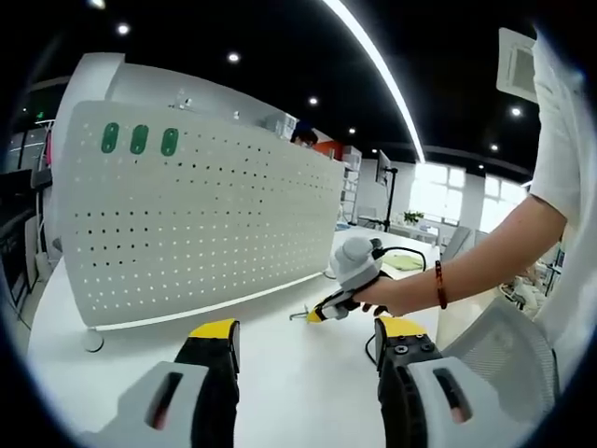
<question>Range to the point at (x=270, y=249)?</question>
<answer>46.0 centimetres</answer>
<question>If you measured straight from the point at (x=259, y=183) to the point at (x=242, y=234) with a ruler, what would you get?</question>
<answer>11.0 centimetres</answer>
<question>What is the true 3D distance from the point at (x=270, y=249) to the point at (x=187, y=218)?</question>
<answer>21.5 centimetres</answer>
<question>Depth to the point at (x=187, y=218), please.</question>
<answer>29.3 centimetres</answer>
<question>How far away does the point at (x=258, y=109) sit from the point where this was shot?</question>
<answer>292.7 centimetres</answer>
